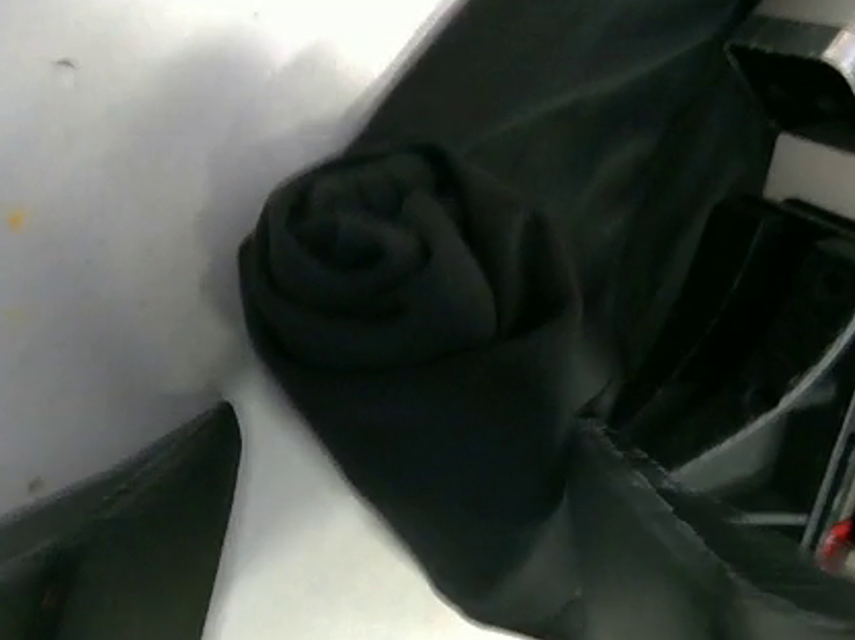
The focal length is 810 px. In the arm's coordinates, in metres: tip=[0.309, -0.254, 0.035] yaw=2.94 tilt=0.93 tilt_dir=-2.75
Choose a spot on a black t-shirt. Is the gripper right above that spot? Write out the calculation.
Black t-shirt: pixel (394, 282)
Spot straight below the gripper: (399, 432)
Error right in the picture ≈ 0.001 m
Error up in the picture ≈ 0.030 m
Picture right, in the arm's axes = (cos(yaw), sin(yaw)) = (cos(2.94), sin(2.94)) = (-0.980, 0.200)
Picture up, in the arm's axes = (-sin(yaw), cos(yaw)) = (-0.200, -0.980)
Move = error right * picture right + error up * picture up = 0.001 * (-0.980, 0.200) + 0.030 * (-0.200, -0.980) = (-0.007, -0.029) m
New position = tip + move = (0.309, -0.254) + (-0.007, -0.029) = (0.302, -0.283) m
Length of the move = sqrt((-0.007)^2 + (-0.029)^2) = 0.030 m
Lined up (within 0.02 m)? 0.030 >= 0.02, so no
